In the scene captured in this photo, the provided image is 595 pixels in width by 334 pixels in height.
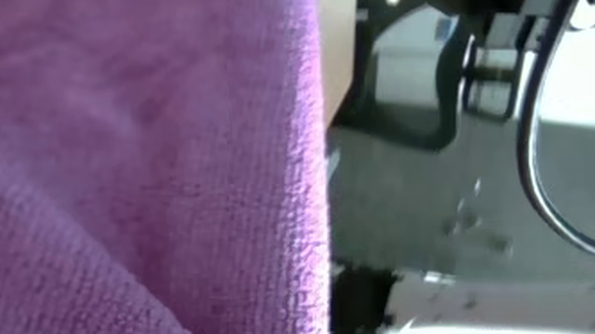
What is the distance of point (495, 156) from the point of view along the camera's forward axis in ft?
9.009

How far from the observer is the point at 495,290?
478 mm

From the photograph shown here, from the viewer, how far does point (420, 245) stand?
2.876 m

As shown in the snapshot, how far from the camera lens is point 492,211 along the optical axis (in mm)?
2784

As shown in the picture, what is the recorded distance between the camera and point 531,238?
275.9 cm

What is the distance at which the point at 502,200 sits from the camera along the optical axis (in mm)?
2768

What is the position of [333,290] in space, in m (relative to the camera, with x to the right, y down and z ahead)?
(0.031, 0.110, 0.517)

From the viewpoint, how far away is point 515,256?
2788 millimetres

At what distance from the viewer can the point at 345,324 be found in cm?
49.6

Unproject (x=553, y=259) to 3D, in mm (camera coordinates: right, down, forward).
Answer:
(1150, 428, 2744)

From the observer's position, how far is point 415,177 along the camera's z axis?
283.3 centimetres

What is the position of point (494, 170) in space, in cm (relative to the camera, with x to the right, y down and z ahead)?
(88.1, 2.4, 275.7)
